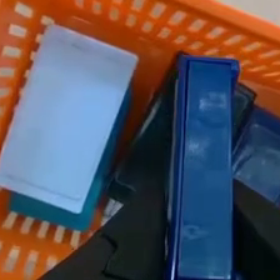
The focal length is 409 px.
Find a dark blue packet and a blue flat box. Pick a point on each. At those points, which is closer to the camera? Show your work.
Dark blue packet: at (278, 154), depth ≈ 17.6 cm
Blue flat box: at (203, 173), depth ≈ 9.2 cm
Comparison: 9.2 < 17.6
Answer: blue flat box
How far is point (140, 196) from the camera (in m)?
0.093
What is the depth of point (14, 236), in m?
0.159
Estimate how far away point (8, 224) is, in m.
0.163
